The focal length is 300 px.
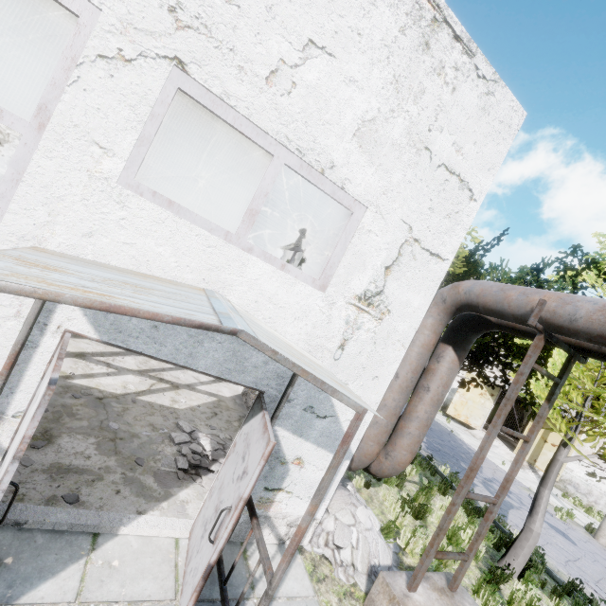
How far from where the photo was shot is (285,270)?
13.0ft

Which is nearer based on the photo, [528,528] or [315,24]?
[315,24]

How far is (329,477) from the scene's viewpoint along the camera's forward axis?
2.89 meters

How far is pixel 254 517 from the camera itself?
3.62 m

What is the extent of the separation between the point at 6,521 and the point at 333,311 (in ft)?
14.6

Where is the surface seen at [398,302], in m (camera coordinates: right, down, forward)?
(1.49, -0.01, 4.74)

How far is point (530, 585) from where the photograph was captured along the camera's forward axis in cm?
644

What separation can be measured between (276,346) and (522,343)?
354 inches

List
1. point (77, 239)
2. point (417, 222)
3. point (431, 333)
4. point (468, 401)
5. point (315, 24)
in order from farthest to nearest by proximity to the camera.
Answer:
point (468, 401)
point (431, 333)
point (417, 222)
point (315, 24)
point (77, 239)

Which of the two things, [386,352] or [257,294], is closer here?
[257,294]

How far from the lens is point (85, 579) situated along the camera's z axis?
3.21m

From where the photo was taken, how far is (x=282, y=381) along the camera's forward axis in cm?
425

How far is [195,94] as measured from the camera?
10.4 feet

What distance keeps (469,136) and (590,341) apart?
329 centimetres

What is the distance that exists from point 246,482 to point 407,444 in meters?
4.27

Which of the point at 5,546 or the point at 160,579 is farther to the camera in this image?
the point at 160,579

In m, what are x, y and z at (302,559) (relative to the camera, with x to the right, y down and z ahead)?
(-0.01, 4.04, 4.78)

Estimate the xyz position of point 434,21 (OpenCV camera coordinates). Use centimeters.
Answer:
(173, -371, 399)

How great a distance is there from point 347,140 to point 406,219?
55.7 inches

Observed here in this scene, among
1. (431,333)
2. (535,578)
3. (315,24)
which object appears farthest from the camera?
(535,578)

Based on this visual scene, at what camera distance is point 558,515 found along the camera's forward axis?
13414mm

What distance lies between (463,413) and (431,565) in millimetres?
21858

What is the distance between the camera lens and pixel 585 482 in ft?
60.8
